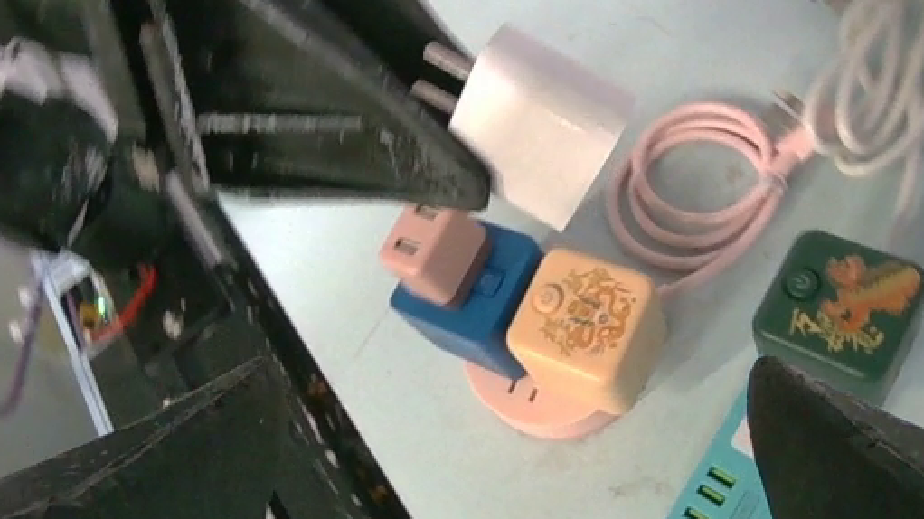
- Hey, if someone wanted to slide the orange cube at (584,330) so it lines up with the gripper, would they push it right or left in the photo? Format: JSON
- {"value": "left"}
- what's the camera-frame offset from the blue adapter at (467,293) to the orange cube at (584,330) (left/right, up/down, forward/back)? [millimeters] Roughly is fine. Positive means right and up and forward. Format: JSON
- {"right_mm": 54, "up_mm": -16, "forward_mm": -21}
